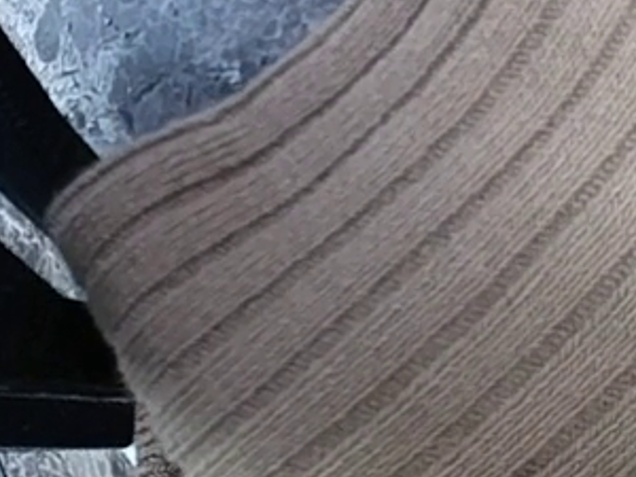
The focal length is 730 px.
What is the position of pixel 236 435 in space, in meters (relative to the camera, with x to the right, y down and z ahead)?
(-0.008, 0.020, 0.072)

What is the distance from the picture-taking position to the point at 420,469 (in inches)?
2.62

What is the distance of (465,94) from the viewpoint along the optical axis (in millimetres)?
66

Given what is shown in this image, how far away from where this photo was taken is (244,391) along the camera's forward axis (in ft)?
0.240

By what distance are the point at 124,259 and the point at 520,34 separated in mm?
48

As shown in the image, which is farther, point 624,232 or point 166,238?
point 166,238

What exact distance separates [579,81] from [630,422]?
2.8cm

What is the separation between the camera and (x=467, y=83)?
0.066 meters

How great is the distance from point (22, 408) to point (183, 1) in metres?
0.064

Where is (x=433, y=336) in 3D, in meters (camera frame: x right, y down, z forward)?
(0.011, 0.009, 0.068)

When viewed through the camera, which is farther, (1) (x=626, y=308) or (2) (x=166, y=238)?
(2) (x=166, y=238)

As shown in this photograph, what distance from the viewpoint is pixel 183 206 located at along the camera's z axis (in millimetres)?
79

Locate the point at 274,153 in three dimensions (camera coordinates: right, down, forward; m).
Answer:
(-0.005, -0.009, 0.079)

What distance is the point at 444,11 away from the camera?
0.067m

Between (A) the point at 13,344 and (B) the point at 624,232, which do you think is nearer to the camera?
(B) the point at 624,232

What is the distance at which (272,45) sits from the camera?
0.090m

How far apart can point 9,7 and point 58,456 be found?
0.382ft

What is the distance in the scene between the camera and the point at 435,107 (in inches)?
2.70

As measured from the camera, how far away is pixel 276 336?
2.89 inches

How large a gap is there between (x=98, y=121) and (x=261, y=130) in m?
0.062
